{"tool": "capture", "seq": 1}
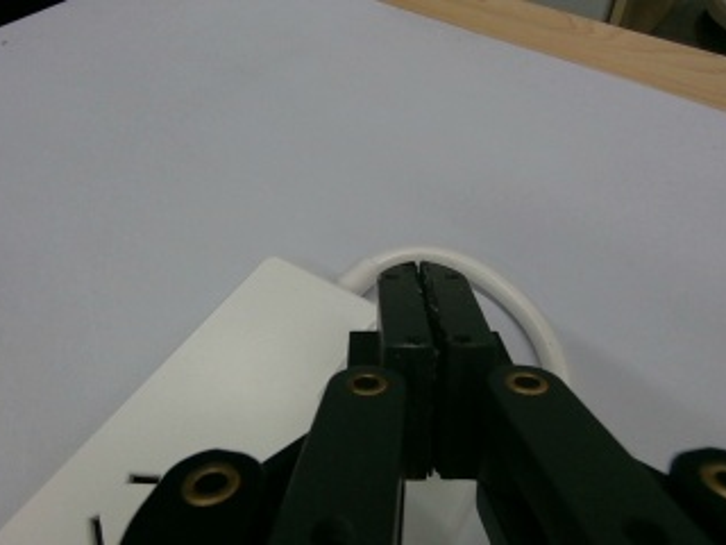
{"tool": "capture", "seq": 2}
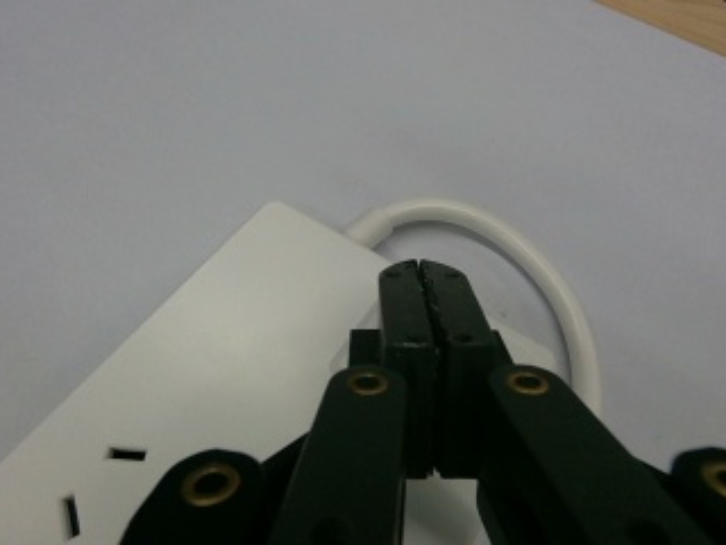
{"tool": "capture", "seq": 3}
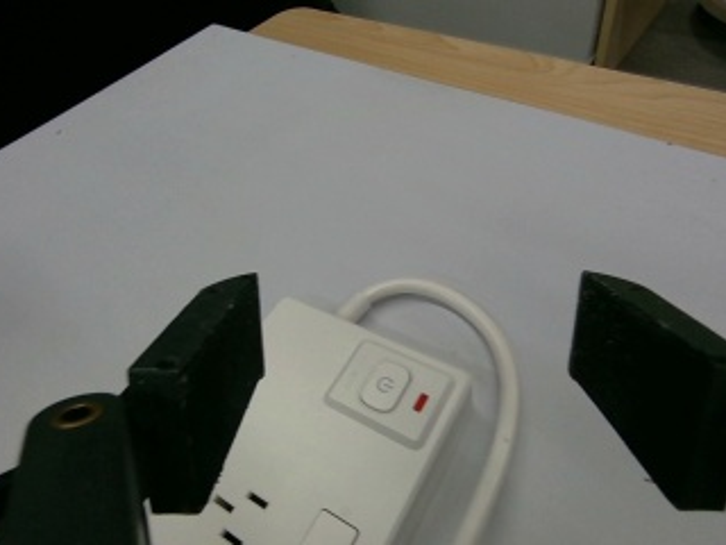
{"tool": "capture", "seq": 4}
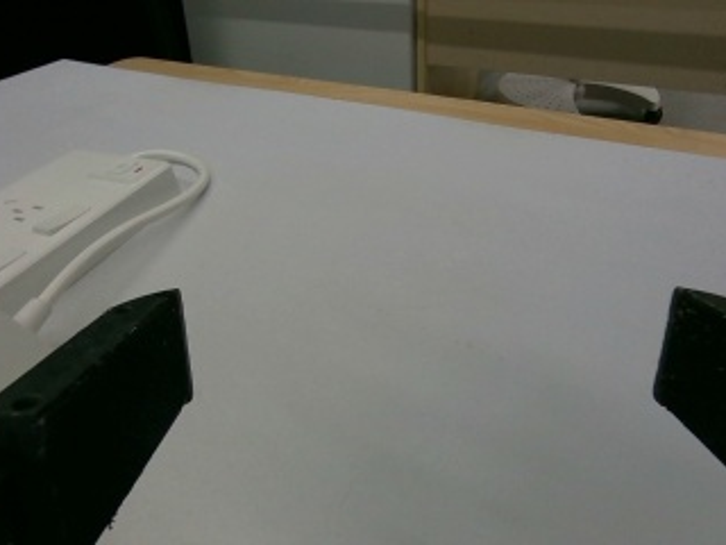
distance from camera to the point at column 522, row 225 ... 287 millimetres
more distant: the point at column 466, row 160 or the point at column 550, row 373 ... the point at column 466, row 160
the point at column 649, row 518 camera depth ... 155 millimetres
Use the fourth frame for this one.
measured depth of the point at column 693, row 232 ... 271 millimetres
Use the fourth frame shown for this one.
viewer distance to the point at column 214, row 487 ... 175 millimetres
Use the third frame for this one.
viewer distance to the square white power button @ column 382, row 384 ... 170 millimetres
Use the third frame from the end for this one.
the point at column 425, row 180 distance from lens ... 172 millimetres
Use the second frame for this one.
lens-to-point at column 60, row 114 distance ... 188 millimetres
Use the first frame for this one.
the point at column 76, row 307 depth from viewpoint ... 180 millimetres
